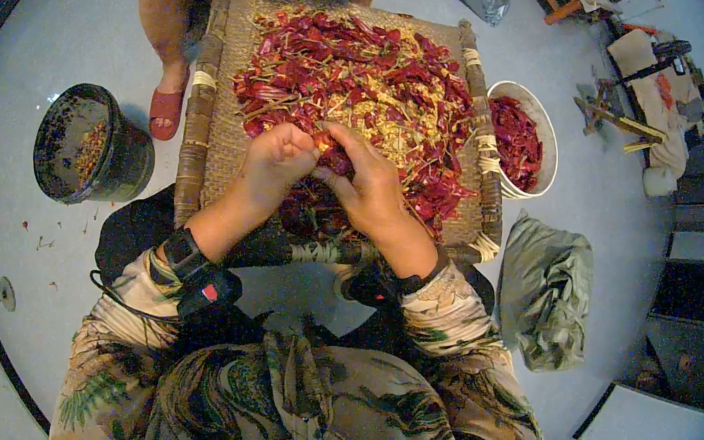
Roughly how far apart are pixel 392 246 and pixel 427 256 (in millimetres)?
46

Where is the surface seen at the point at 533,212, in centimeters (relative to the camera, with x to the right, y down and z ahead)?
(157.2, -6.1, 209.3)

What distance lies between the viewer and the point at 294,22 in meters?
0.466

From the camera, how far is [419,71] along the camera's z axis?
1.532 ft

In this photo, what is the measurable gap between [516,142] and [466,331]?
0.530 meters

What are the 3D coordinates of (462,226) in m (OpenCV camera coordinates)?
(0.221, 0.013, 0.538)

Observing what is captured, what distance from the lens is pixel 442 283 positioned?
31.4 centimetres

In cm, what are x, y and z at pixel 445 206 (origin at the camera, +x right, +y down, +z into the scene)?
(17.6, -2.5, 51.7)

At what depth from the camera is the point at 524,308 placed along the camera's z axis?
0.810 metres

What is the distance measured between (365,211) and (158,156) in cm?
68.1

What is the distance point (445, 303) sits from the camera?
0.319 meters

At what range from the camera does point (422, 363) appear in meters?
0.325

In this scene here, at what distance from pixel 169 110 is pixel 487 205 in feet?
2.765

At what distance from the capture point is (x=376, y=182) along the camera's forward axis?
0.283 meters

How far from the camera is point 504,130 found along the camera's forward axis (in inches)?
24.10

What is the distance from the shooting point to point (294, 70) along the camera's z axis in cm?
44.4
